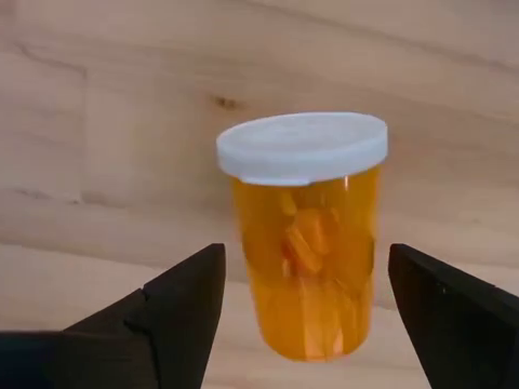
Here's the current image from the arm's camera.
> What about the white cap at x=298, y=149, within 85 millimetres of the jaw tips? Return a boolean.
True
